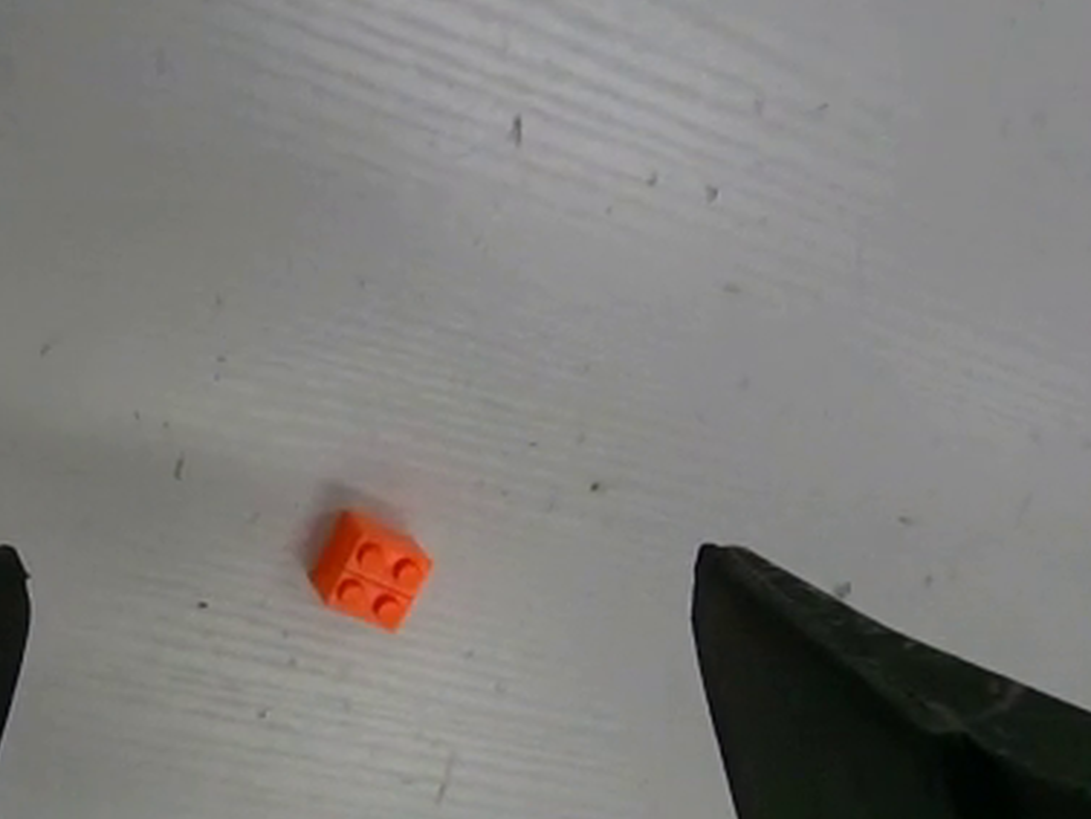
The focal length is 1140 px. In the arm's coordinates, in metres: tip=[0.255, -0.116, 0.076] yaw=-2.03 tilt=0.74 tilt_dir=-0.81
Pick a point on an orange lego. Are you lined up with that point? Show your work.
Orange lego: pixel (371, 568)
Spot straight below the gripper: (259, 466)
Error right in the image ≈ 0.018 m
Error up in the image ≈ -0.018 m
Image right, in the arm's axes = (cos(yaw), sin(yaw)) = (cos(-2.03), sin(-2.03)) = (-0.443, -0.896)
Image up, in the arm's axes = (-sin(yaw), cos(yaw)) = (0.896, -0.443)
Move = error right · image right + error up · image up = 0.018 · (-0.443, -0.896) + (-0.018) · (0.896, -0.443) = (-0.024, -0.008) m
Goal = tip + move = (0.255, -0.116) + (-0.024, -0.008) = (0.231, -0.124) m
Length of the move = √((-0.024)² + (-0.008)²) = 0.025 m
Lined up (within 0.02 m)? 0.025 ≥ 0.02, so no
